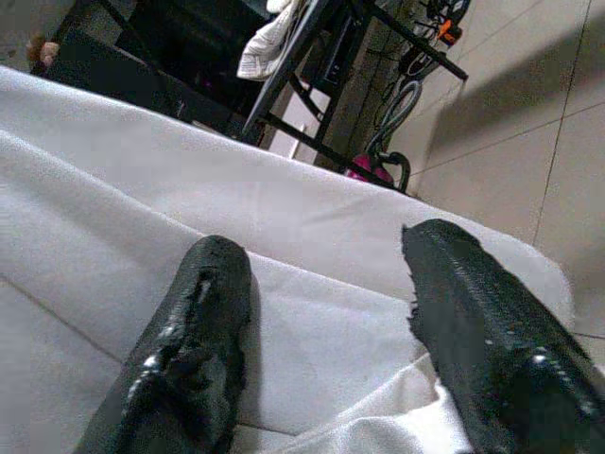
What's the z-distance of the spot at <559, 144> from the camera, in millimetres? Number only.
983
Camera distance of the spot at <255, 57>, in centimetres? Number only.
99.7
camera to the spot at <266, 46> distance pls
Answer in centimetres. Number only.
98.6
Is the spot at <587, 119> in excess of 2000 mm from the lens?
no
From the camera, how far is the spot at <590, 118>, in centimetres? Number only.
95.9
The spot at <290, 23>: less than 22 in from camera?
no
